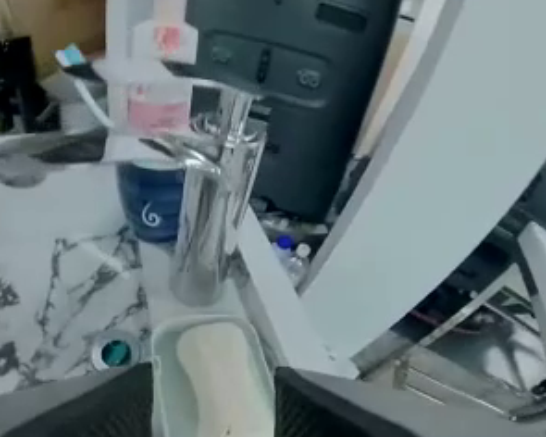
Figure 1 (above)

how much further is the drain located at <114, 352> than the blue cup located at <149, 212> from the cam 5 centimeters farther.
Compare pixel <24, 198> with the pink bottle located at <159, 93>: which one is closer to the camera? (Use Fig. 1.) The pink bottle located at <159, 93>, it seems.
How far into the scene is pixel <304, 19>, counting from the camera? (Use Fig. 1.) I'd estimate 57 centimeters.
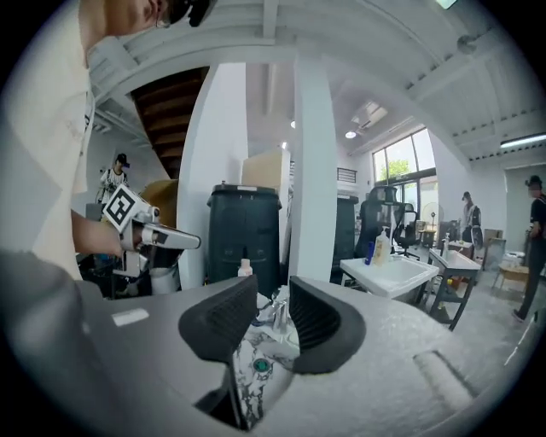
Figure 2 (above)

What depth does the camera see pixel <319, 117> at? Pixel <319, 117> sits about 64 centimeters away.
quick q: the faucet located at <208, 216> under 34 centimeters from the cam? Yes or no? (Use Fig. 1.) yes
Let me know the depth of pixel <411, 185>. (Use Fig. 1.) 43 centimeters.
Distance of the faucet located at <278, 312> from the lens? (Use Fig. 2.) About 34 centimeters.
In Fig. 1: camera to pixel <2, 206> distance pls 27 centimeters, roughly.
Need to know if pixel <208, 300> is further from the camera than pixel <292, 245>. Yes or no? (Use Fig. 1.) no
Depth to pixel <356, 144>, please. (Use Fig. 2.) It's about 464 centimeters away.
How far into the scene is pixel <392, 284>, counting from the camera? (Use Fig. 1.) Roughly 54 centimeters from the viewpoint.
